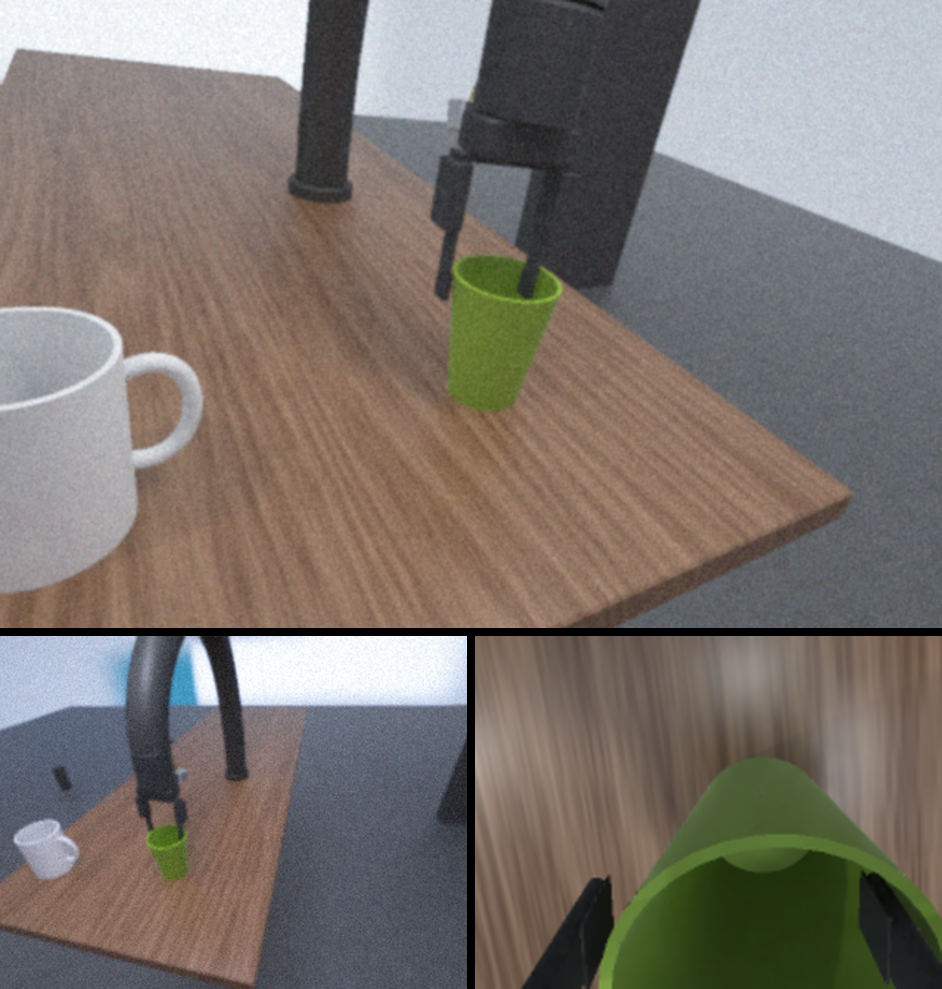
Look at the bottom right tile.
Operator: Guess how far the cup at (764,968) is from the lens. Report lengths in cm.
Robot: 16.3 cm.
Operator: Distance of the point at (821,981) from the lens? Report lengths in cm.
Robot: 15.2 cm.
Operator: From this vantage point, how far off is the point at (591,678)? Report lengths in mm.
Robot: 182 mm.
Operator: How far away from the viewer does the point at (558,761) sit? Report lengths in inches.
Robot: 7.8 in.
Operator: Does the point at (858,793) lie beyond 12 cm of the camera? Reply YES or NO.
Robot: YES.
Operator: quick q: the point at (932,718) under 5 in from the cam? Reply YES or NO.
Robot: NO.
